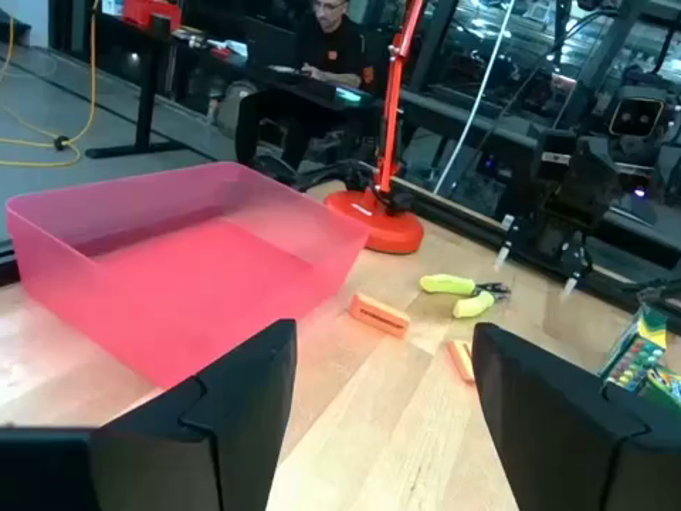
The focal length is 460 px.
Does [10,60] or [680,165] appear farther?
[10,60]

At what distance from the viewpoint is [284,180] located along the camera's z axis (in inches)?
26.56

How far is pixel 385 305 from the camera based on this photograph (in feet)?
1.432

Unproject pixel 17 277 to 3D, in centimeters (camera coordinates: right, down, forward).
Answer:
(-24.1, 1.7, 34.0)

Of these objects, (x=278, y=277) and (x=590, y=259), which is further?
(x=590, y=259)

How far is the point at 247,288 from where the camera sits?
426 mm

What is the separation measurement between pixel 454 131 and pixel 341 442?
3.107 feet

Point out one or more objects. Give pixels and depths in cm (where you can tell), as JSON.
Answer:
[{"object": "pink bin", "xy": [195, 263], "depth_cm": 43.7}, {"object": "wrists", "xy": [311, 73]}]

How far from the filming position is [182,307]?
1.229ft

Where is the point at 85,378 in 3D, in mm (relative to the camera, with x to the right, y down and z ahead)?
(-159, 77, 284)

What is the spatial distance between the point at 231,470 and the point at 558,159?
1.892ft

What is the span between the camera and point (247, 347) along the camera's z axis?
87mm

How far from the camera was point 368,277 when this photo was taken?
0.523 metres

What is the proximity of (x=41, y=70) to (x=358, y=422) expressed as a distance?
4.884 m

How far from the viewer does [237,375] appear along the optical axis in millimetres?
75

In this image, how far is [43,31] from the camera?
420.7 centimetres

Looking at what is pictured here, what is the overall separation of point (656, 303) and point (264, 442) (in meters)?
0.779

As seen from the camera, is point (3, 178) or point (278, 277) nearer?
point (278, 277)
